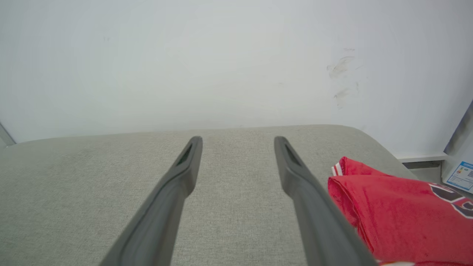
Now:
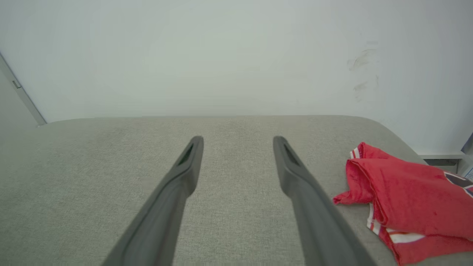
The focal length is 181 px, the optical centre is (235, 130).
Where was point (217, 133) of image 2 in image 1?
hidden
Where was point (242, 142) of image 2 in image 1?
[219, 160]
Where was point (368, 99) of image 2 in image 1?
[350, 106]
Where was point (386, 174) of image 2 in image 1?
[370, 194]
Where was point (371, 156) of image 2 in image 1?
[353, 172]
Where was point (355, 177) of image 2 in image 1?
[338, 197]
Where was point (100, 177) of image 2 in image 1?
[57, 210]
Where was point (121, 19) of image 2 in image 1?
[90, 32]
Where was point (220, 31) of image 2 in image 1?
[196, 42]
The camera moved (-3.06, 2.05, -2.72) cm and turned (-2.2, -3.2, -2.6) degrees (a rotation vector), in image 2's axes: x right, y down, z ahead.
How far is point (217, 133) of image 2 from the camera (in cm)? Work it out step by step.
In image 1: hidden, so can't triangulate
Depth ≈ 43.2 cm
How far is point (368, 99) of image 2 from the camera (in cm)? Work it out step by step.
In image 1: (350, 106)
Lens distortion: small
With the camera's turn undone = (350, 106) rotated by (2.2, 3.2, 2.6) degrees = (367, 104)
Disparity in y = 104 − 99 = 5 px, too small to triangulate
Depth ≈ 63.8 cm
